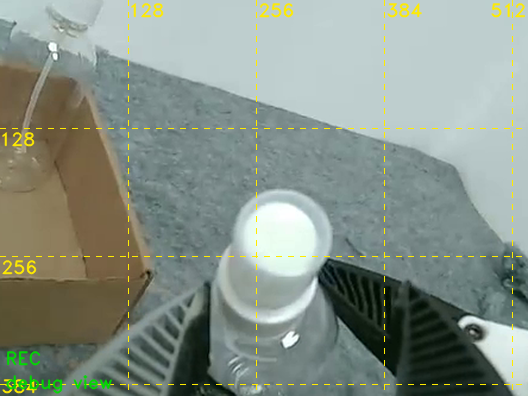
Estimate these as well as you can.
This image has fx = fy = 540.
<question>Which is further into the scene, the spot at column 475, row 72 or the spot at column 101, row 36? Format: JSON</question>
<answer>{"value": "spot at column 475, row 72"}</answer>
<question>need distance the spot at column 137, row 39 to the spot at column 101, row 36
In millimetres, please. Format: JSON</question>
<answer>{"value_mm": 35}</answer>
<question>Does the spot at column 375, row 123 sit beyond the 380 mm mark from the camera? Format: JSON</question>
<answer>{"value": true}</answer>
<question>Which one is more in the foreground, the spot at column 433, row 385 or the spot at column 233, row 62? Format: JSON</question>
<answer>{"value": "spot at column 433, row 385"}</answer>
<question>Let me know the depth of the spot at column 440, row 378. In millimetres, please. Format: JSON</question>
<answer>{"value_mm": 85}</answer>
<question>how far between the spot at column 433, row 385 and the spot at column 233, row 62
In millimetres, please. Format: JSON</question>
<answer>{"value_mm": 568}</answer>
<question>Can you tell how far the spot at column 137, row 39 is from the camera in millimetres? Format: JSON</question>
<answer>{"value_mm": 563}</answer>
